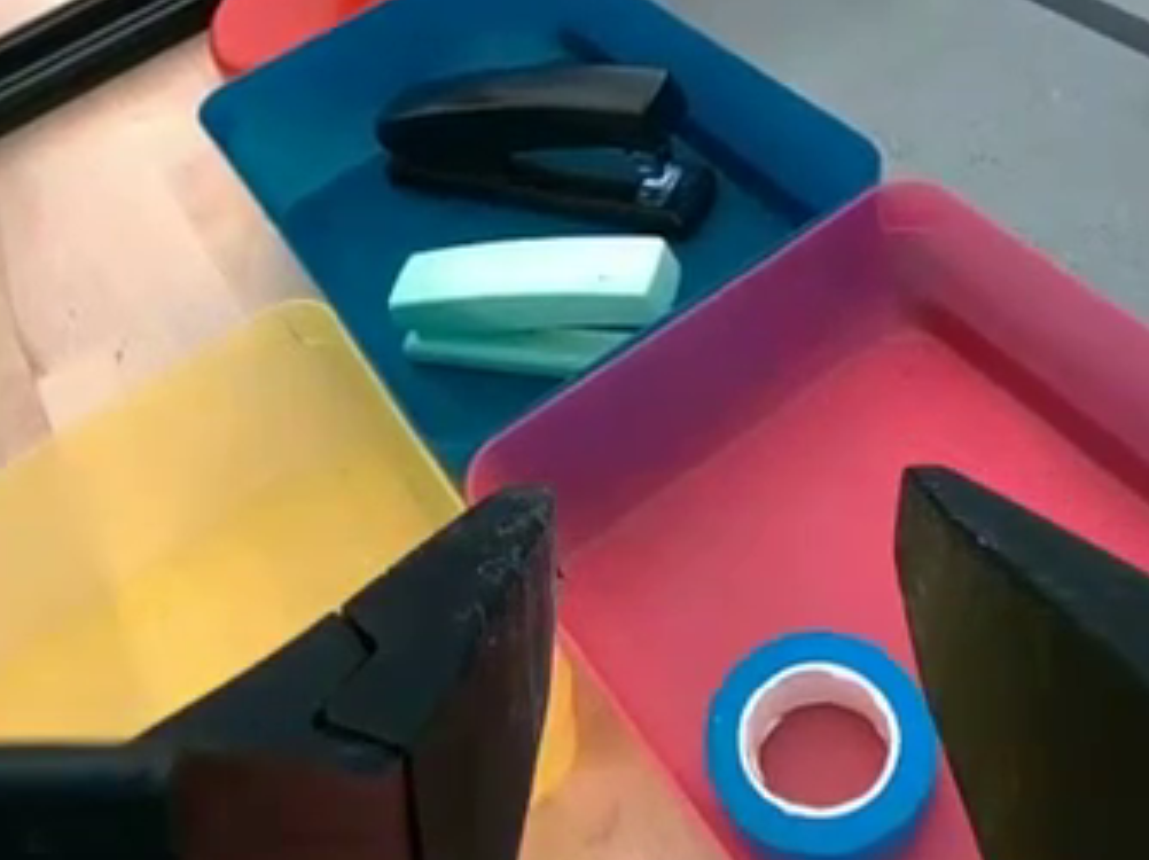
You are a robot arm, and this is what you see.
- The blue tape roll at [813, 665]: which way does the blue bin at [524, 5] have to move to get there, right or left?
- right
- On the screen, to get to the black stapler at [548, 139], which vertical direction does the blue tape roll at [813, 665] need to take?
- up
- The blue tape roll at [813, 665] stays put; to reach it, must the black stapler at [548, 139] move farther from the camera or closer to it?
- closer
